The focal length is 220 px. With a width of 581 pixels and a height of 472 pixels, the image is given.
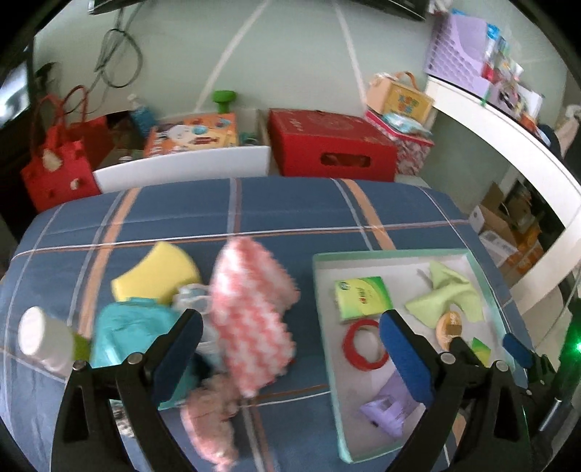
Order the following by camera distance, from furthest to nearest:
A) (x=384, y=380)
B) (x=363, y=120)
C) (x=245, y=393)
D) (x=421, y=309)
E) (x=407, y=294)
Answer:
(x=363, y=120)
(x=407, y=294)
(x=421, y=309)
(x=384, y=380)
(x=245, y=393)

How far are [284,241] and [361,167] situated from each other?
0.366m

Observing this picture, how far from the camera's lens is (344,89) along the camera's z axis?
588 millimetres

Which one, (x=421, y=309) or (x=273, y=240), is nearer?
(x=421, y=309)

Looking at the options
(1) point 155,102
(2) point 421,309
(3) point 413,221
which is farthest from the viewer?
(1) point 155,102

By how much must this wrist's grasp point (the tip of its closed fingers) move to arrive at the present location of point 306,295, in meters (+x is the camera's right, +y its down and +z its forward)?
(0.020, 0.018, 0.126)

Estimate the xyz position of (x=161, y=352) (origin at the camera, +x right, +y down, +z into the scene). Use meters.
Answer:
(-0.048, 0.039, 0.068)

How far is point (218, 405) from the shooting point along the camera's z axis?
14.2 cm

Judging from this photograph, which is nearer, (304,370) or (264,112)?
(304,370)

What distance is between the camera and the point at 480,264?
0.323m

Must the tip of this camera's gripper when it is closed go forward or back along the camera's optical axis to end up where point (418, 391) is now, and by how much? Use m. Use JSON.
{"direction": "back", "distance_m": 0.069}

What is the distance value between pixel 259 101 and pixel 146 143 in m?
0.366

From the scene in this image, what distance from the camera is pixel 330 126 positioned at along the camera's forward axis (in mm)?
535

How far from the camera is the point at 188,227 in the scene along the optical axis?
0.990ft

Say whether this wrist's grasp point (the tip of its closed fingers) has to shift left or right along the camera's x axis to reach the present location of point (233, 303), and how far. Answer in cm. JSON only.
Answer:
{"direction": "left", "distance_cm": 4.4}

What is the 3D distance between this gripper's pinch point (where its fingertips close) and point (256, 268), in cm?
4.9

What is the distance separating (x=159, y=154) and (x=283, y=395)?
51.7cm

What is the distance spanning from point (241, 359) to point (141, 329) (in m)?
0.082

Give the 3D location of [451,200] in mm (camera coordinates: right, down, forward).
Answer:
(428, -132, 465)

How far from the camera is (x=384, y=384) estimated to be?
194 millimetres

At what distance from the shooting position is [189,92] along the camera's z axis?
1.646ft

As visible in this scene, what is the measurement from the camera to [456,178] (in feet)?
3.280

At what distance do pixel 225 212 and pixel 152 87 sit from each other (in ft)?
1.812

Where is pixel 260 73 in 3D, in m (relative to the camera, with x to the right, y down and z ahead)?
(-0.087, -0.530, 0.512)

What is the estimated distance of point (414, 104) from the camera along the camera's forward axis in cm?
54.7

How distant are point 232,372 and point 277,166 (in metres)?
0.503

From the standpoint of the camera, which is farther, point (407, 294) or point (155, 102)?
point (155, 102)
